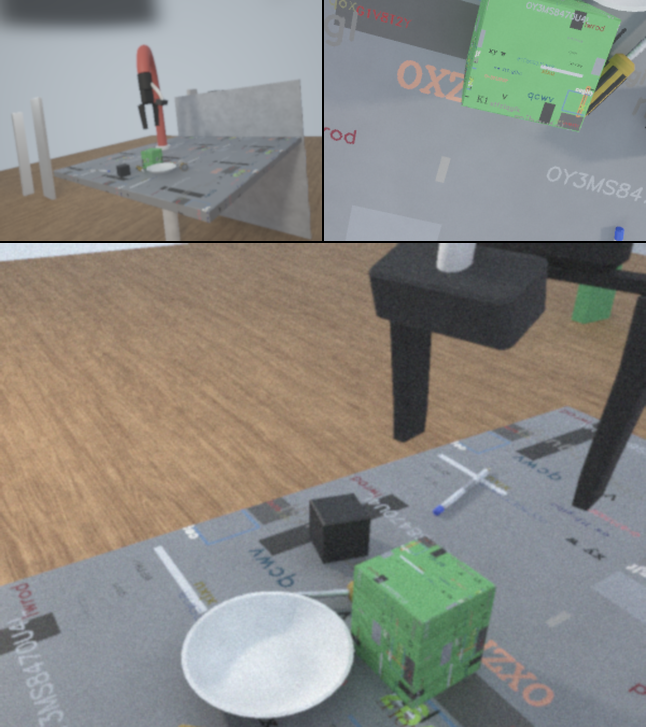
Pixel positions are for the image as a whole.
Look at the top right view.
The distance between the lens and the box at (536, 55) is 0.192 meters.
Out of the point at (386, 24) and the point at (429, 231), the one further from the camera is the point at (429, 231).
The camera depth at the screwdriver at (623, 64) is 0.256 meters.
For the point at (412, 17) versus the point at (517, 221), closer to the camera is the point at (412, 17).
